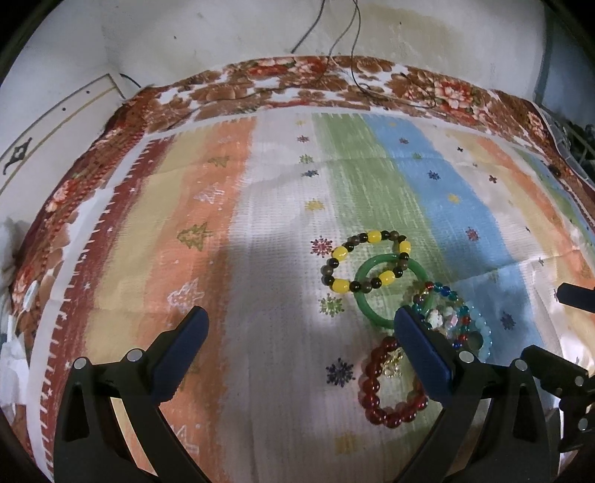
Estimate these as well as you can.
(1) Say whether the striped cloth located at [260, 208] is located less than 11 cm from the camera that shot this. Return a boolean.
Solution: False
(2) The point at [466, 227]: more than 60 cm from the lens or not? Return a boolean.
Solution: False
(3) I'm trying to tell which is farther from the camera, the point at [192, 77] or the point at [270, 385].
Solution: The point at [192, 77].
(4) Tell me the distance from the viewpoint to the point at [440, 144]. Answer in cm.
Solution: Approx. 37.0 cm.
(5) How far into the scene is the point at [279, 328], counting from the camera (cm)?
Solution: Approx. 17.3 cm.
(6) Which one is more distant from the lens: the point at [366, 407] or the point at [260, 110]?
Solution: The point at [260, 110].
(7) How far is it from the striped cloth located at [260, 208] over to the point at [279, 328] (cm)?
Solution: Approx. 13.8 cm.
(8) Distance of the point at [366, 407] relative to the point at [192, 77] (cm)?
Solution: Approx. 104.5 cm.
